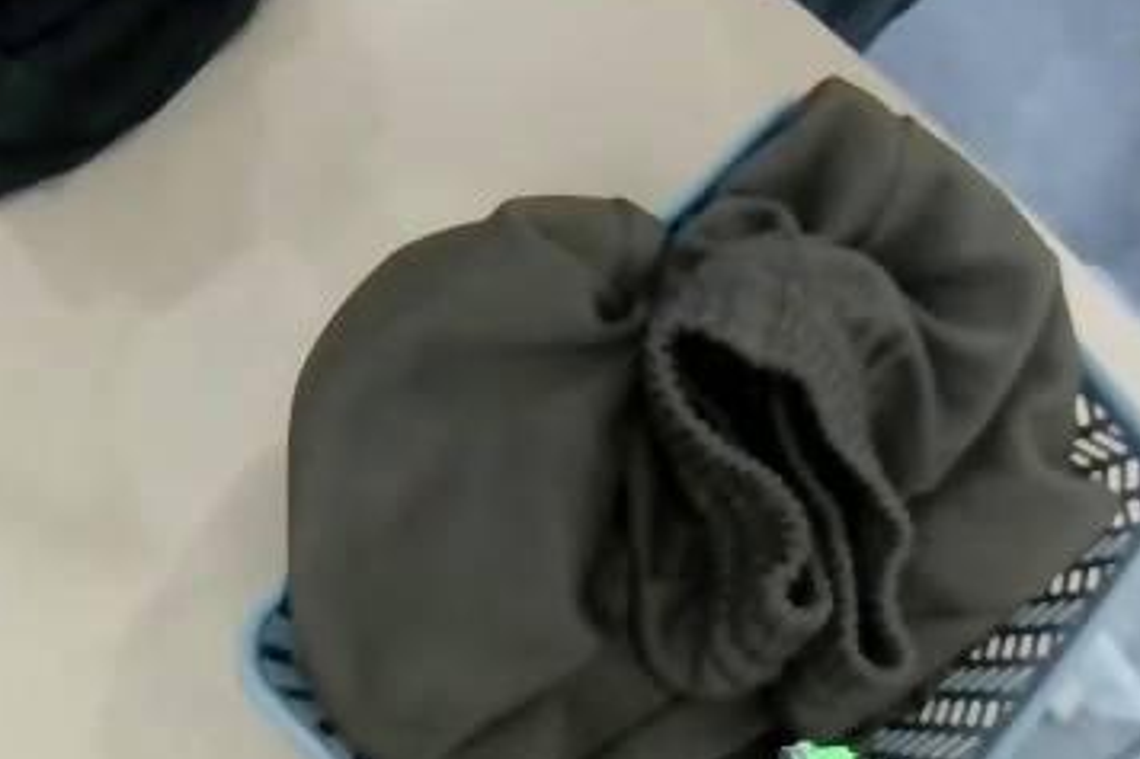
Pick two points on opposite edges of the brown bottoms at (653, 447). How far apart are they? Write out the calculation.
Physical size ~ 22.1 cm
Endpoints: (445, 228), (901, 708)
Size in the image = sqrt((901 - 445)**2 + (708 - 228)**2) = 662 px
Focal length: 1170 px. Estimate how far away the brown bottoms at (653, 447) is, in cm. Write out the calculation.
Distance from the camera = focal length * physical size / size in the image = 1170 * 22.1 / 662 = 39.1 cm
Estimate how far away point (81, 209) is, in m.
0.506
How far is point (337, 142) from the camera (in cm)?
52.4
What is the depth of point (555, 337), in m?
0.346
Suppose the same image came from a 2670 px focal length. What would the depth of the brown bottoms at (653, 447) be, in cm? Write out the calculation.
Distance from the camera = focal length * physical size / size in the image = 2670 * 22.1 / 662 = 89.1 cm
